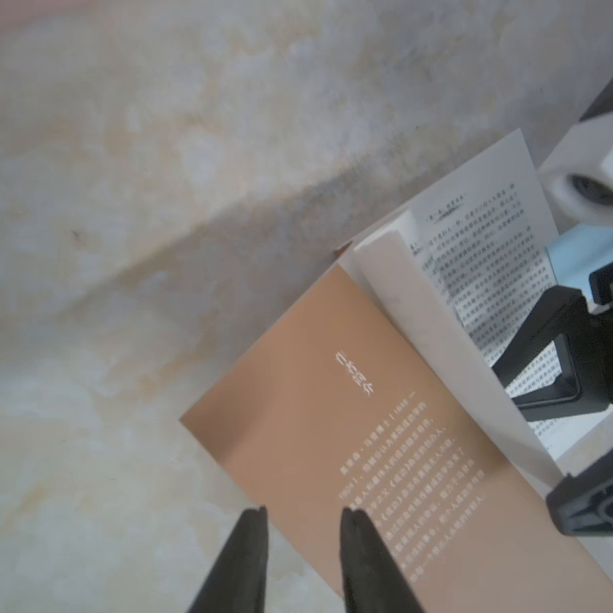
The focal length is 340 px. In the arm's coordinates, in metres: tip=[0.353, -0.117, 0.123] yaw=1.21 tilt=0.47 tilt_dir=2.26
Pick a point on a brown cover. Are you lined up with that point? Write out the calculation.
Brown cover: at (331, 379)
Where the gripper would land: (270, 466)
Offset right in the image ≈ 0.022 m
Offset up in the image ≈ 0.026 m
Image right, in the arm's axes = (cos(yaw), sin(yaw)) = (cos(1.21), sin(1.21)) = (0.353, 0.936)
Image up, in the arm's axes = (-sin(yaw), cos(yaw)) = (-0.936, 0.353)
Move = offset right · image right + offset up · image up = 0.022 · (0.353, 0.936) + 0.026 · (-0.936, 0.353) = (-0.017, 0.030) m
Goal = tip + move = (0.353, -0.117) + (-0.017, 0.030) = (0.336, -0.087) m
Distance to move = √((-0.017)² + 0.030²) = 0.034 m
Lined up (within 0.02 m)? 0.034 ≥ 0.02, so no
